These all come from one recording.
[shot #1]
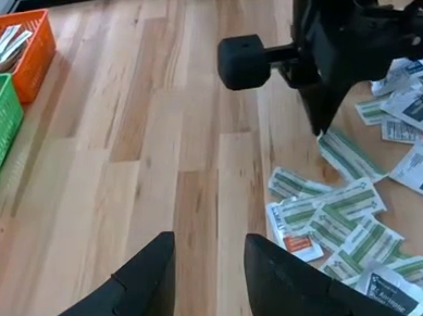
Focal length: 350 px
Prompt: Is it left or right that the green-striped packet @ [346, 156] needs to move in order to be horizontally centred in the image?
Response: left

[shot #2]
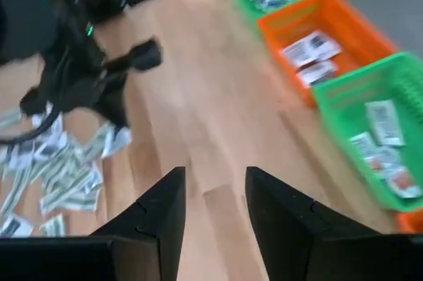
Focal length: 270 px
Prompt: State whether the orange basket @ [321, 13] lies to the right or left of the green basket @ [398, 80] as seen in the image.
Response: left

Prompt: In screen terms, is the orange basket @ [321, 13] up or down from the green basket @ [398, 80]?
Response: up

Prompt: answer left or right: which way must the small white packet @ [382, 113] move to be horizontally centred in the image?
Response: left

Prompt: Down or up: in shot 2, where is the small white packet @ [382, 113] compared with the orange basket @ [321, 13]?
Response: down

